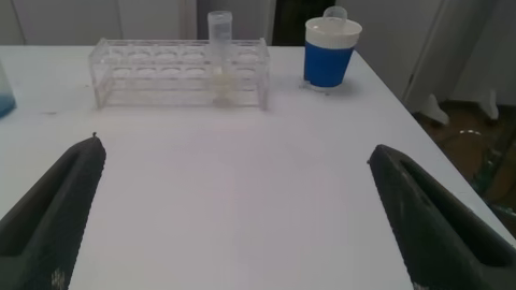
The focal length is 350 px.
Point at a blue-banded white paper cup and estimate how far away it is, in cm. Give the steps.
Position in the image: (333, 31)
Opposite edges: (332, 86), (334, 7)
Size in pixels = √((334 - 332)² + (86 - 7)²) = 79 px
Physical size ≈ 11.3 cm
Depth = focal length × physical size / size in pixels = 350 × 11.3 / 79 = 50.1 cm
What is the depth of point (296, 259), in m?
0.296
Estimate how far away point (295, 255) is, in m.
0.300
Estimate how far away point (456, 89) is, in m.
1.791
